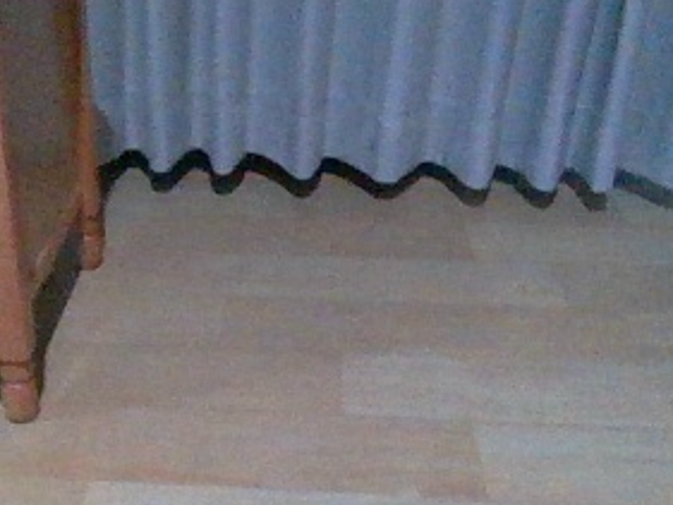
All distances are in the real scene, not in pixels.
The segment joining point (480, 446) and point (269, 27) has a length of 0.6 m.
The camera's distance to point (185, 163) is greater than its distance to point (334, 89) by 0.3 m.
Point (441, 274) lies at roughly 1.3 m from the camera.
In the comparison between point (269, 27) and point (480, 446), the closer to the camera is point (480, 446).
